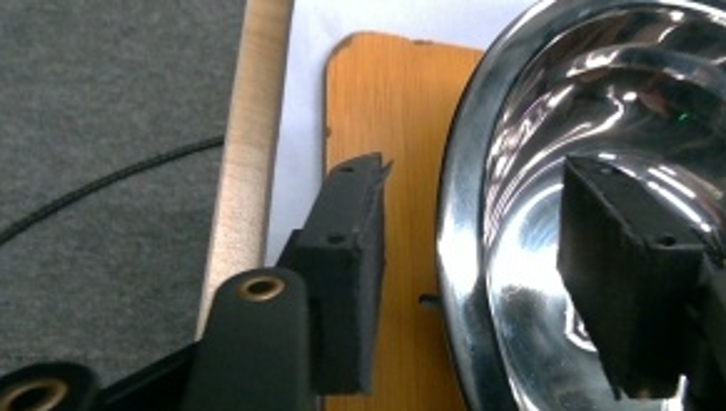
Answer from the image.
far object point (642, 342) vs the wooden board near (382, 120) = wooden board near (382, 120)
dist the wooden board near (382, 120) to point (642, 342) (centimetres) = 8.5
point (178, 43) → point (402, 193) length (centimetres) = 81.5
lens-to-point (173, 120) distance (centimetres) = 81.9
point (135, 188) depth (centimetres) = 77.9
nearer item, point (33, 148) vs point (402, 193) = point (402, 193)
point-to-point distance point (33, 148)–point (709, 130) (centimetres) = 82.2
